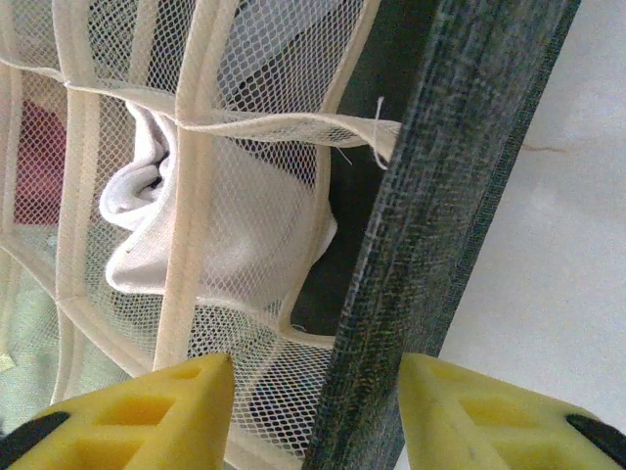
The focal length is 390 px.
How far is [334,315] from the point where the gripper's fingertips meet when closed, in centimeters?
8.5

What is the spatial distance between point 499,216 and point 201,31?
11.1 centimetres

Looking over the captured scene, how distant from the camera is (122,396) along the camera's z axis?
7.1cm

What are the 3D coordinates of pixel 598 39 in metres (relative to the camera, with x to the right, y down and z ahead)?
(0.085, -0.058, 0.113)

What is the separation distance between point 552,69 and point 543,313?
8.0 cm

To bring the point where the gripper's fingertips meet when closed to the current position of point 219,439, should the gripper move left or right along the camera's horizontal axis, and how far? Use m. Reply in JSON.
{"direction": "left", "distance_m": 0.021}

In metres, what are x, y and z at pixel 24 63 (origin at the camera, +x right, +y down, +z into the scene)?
(-0.122, -0.073, 0.163)

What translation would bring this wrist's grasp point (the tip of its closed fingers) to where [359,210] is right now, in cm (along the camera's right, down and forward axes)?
(1.9, -4.4, 6.9)

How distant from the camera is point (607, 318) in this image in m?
0.121

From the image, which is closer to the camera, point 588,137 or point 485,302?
point 588,137

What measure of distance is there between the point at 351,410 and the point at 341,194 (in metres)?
0.104

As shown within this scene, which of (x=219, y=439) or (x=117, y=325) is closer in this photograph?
(x=219, y=439)

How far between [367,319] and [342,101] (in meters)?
0.121

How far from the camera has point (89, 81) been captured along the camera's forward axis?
0.135 metres

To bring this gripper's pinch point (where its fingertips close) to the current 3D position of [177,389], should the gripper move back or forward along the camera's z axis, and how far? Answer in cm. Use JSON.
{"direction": "back", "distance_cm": 2.1}

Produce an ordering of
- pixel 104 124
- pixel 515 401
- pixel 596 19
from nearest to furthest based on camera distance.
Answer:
pixel 515 401 < pixel 596 19 < pixel 104 124

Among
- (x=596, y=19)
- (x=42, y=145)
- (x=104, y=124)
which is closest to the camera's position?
(x=596, y=19)

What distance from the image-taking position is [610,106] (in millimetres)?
113

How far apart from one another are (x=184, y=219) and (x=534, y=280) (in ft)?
0.381

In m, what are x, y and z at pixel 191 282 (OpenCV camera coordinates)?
(-0.035, 0.014, 0.112)

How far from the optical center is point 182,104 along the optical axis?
0.096 metres

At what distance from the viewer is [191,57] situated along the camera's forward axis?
0.311ft

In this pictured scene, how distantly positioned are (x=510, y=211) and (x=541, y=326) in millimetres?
41

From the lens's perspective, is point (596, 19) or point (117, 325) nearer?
point (596, 19)

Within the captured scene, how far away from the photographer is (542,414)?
0.064 m

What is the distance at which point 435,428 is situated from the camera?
6.8cm

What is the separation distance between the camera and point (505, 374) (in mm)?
141
